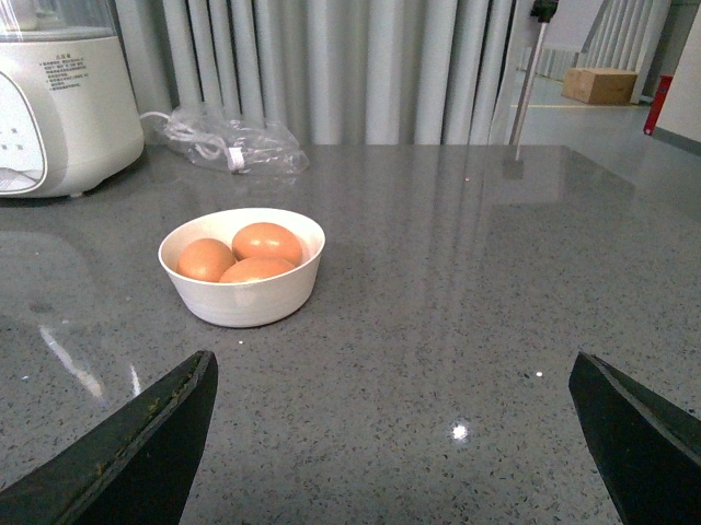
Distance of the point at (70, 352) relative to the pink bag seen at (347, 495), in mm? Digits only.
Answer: Not in frame
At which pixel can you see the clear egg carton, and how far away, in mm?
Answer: No clear egg carton visible
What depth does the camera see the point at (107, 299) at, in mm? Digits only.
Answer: 344
